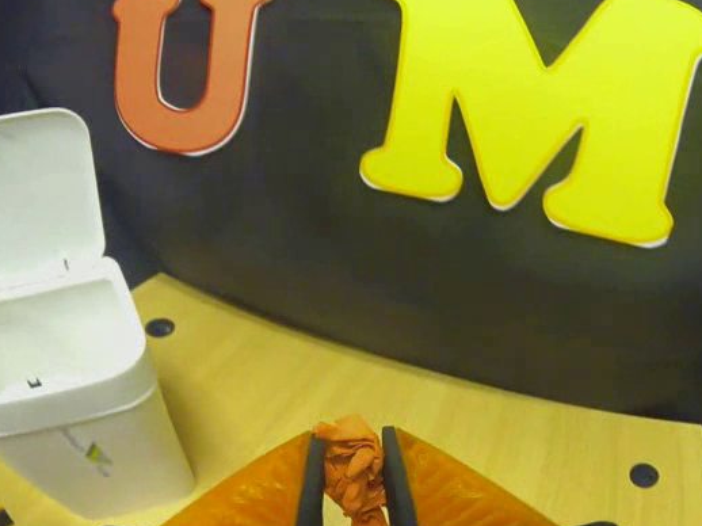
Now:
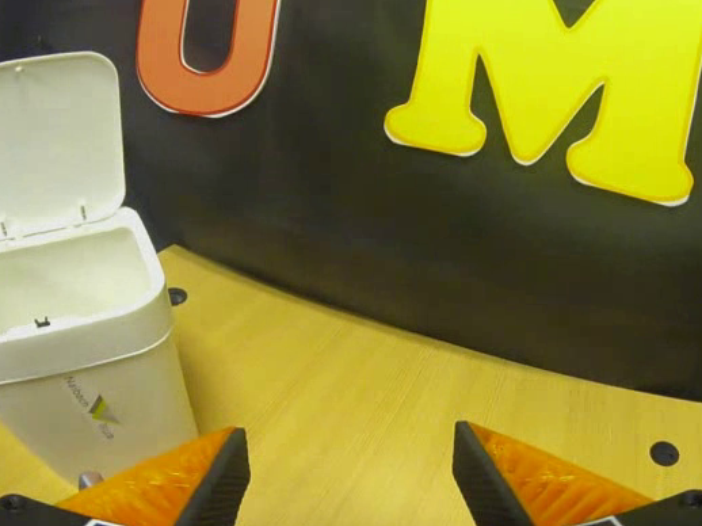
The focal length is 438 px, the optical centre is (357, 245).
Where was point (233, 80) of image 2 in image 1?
[210, 118]
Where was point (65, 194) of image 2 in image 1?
[47, 247]
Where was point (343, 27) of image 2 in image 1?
[317, 65]
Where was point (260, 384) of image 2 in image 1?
[247, 414]
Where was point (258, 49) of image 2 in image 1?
[233, 86]
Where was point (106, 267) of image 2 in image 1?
[91, 317]
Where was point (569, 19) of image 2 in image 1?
[549, 57]
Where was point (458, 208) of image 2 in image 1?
[435, 248]
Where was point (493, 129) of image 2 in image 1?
[469, 174]
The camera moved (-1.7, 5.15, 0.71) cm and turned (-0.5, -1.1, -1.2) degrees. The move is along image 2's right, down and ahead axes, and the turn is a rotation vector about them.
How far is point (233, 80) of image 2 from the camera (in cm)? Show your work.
Match in image 1: (210, 118)
Lens distortion: too large to triangulate
Depth ≈ 57.8 cm
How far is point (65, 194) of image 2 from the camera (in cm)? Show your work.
Match in image 1: (47, 247)
Lens distortion: too large to triangulate
Depth ≈ 37.9 cm
